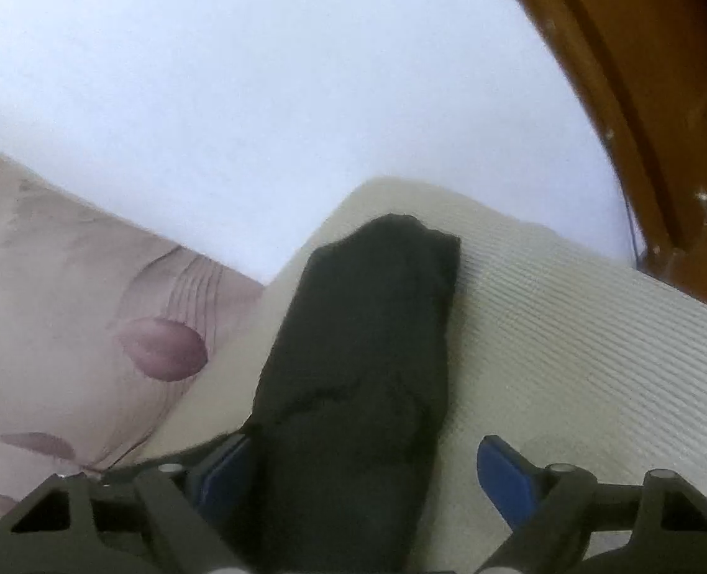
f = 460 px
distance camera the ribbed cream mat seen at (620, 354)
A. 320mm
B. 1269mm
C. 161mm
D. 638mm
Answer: C
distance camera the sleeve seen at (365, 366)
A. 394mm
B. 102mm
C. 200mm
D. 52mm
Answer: C
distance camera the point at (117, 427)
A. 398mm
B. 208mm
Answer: A
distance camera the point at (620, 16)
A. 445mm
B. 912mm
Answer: A
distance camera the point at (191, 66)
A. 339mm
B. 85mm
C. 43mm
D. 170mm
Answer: A
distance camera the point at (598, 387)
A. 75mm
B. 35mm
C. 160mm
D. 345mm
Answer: C
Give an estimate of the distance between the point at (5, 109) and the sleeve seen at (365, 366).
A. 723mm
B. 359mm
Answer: B
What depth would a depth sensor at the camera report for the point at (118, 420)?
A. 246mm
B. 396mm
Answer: B
